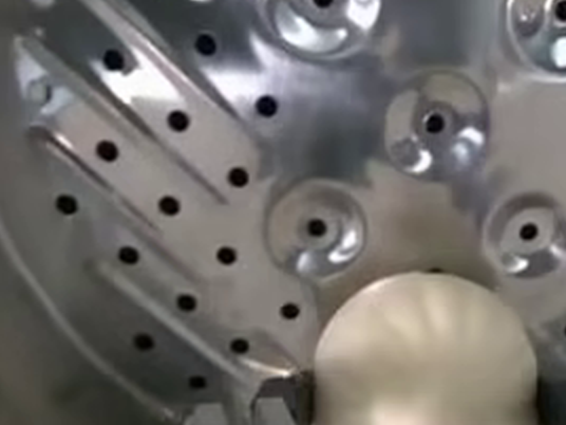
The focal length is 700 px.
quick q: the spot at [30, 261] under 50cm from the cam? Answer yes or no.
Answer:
Yes
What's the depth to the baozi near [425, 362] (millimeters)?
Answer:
224mm, roughly.
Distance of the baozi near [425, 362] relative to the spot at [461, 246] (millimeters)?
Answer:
Approximately 41mm.
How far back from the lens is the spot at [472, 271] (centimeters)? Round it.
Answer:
Looks like 24cm.
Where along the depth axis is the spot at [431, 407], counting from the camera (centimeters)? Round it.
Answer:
22cm.
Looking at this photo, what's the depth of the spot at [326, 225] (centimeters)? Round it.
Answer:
It's roughly 23cm from the lens.
